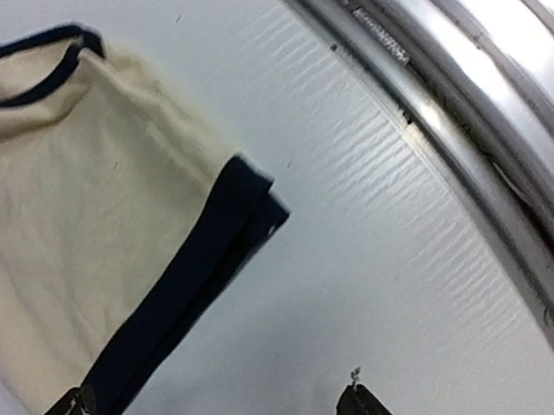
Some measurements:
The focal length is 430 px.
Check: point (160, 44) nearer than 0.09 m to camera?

no

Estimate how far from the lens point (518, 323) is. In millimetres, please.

That's 133 mm.

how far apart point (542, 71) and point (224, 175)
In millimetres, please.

Close to 118 mm.

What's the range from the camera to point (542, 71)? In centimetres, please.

Roughly 12.6 cm.

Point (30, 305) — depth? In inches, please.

Approximately 6.6 in.

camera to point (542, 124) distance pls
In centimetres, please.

Its depth is about 12.6 cm.

